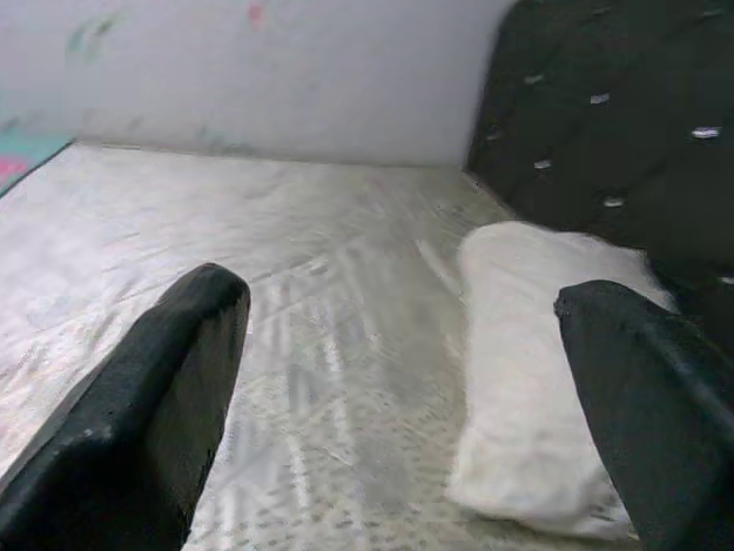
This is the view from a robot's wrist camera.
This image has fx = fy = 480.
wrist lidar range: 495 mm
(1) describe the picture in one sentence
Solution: Two dark gripper fingers frame a bed with a shiny, wrinkled cover, a white pillow on the right, and a dark headboard behind it next to a pale wall.
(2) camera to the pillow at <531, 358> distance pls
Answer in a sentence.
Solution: It's about 596 mm away.
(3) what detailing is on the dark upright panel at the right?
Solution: It has small shiny studs spaced across it in a regular pattern.
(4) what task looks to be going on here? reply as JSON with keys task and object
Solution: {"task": "reaching toward or handling a pillow on a bed", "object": "white pillow"}
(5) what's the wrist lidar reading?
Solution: 495 mm
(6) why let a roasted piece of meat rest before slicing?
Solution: Resting helps the meat hold on to its juices when it's cut.
